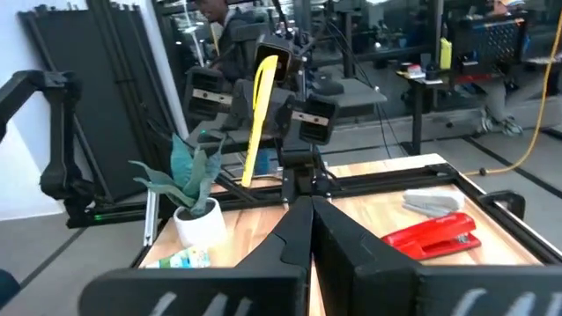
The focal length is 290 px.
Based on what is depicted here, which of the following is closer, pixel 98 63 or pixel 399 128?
pixel 98 63

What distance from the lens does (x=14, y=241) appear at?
7.693 feet

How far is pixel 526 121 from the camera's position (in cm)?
297.0

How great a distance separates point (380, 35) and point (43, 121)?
3.589 m

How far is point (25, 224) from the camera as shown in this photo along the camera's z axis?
102.44 inches

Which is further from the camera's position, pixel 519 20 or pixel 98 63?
pixel 98 63

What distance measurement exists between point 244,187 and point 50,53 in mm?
2749

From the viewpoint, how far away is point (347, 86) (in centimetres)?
125.4

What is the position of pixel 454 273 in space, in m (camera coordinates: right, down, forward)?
(0.021, 0.014, 0.034)

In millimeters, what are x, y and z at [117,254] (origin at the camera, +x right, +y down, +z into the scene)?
(-1135, 674, 1985)

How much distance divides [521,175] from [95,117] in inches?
143.79

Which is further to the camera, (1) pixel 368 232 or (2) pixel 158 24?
(2) pixel 158 24

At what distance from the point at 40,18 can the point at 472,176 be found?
12.460 feet

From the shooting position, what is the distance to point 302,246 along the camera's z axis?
6.7 centimetres

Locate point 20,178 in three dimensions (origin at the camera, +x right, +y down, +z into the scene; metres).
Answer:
(-2.313, 0.180, 2.554)

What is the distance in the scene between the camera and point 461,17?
1.876 metres

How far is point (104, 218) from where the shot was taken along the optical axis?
75.7 centimetres

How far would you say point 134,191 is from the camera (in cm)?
288.1

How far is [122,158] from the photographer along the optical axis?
9.182 feet

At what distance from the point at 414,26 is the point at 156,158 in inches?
140.58

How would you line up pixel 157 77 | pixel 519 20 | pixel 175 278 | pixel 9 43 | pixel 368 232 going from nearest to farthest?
pixel 175 278, pixel 368 232, pixel 519 20, pixel 9 43, pixel 157 77

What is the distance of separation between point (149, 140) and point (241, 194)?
0.249 m

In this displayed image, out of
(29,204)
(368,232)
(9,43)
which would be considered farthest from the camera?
(29,204)
